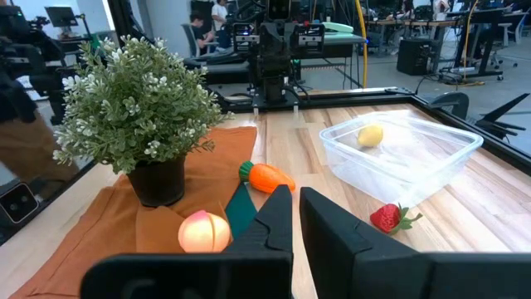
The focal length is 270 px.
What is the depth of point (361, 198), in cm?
37.4
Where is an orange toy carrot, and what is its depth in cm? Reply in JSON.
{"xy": [264, 175], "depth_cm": 38.8}
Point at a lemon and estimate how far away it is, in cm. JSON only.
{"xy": [371, 133], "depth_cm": 48.7}
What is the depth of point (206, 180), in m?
0.427
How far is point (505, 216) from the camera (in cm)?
32.2
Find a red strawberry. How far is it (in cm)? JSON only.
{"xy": [390, 220], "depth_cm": 30.1}
